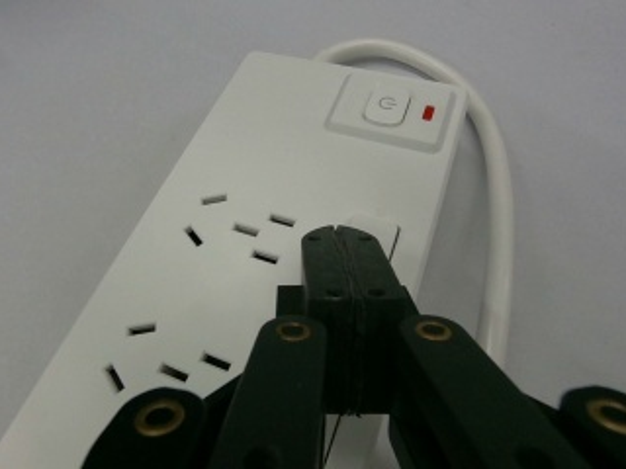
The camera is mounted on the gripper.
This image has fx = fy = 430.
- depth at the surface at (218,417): 2.3 inches.
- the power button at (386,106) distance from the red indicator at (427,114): 0.5 inches.
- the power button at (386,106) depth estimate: 5.6 inches.
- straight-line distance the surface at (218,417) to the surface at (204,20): 8.6 inches.
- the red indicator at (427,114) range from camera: 5.5 inches.
